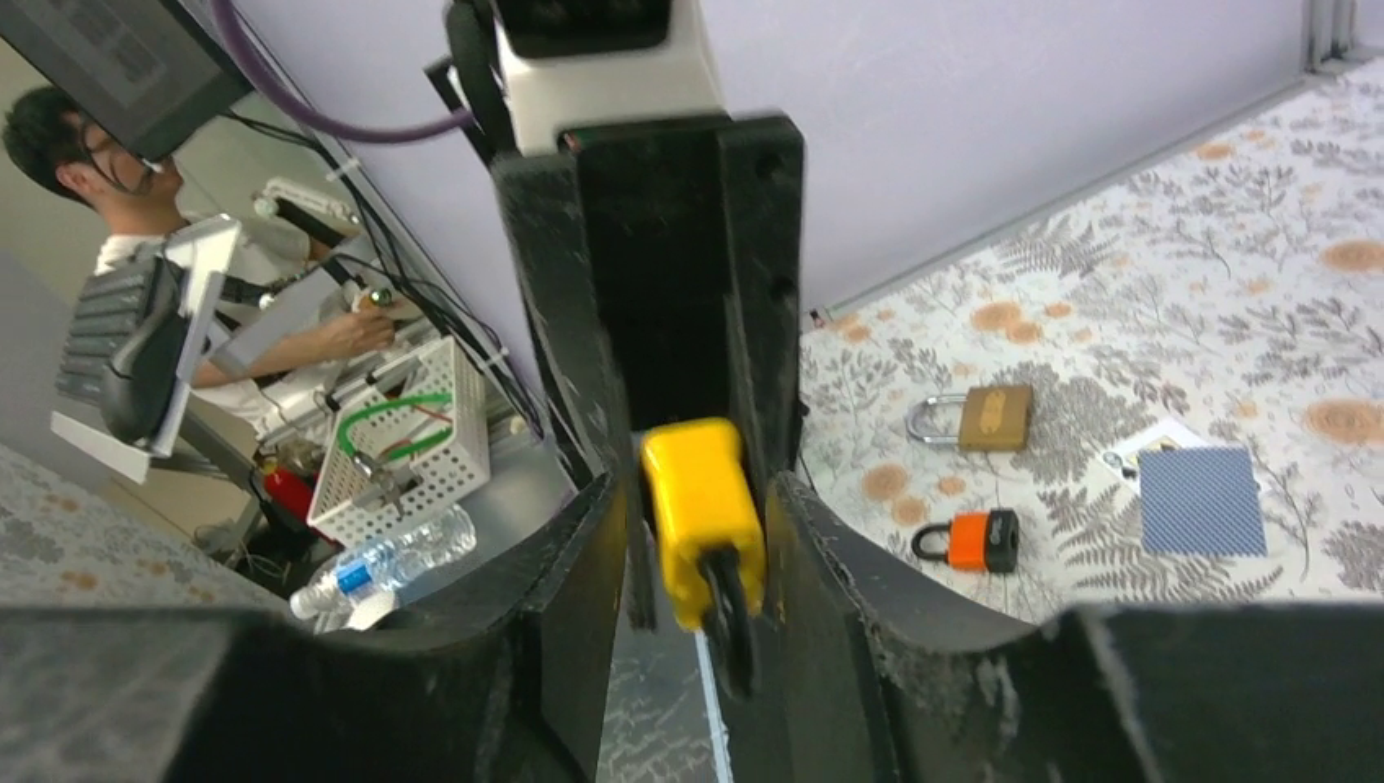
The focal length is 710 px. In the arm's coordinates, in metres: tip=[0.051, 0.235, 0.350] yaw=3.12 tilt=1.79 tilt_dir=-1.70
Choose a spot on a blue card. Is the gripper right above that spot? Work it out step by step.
Blue card: at (1203, 521)
Going straight down, the gripper lands at: (747, 562)
Offset right in the picture ≈ 0.188 m
Offset up in the picture ≈ 0.205 m
Picture right, in the arm's axes = (cos(yaw), sin(yaw)) = (cos(3.12), sin(3.12)) = (-1.000, 0.022)
Picture up, in the arm's axes = (-sin(yaw), cos(yaw)) = (-0.022, -1.000)
Move = offset right × picture right + offset up × picture up = 0.188 × (-1.000, 0.022) + 0.205 × (-0.022, -1.000) = (-0.193, -0.201) m
New position = tip + move = (0.051, 0.235) + (-0.193, -0.201) = (-0.142, 0.034) m
Distance to move = √((-0.193)² + (-0.201)²) = 0.279 m
Lined up (within 0.02 m)? 0.279 ≥ 0.02, so no
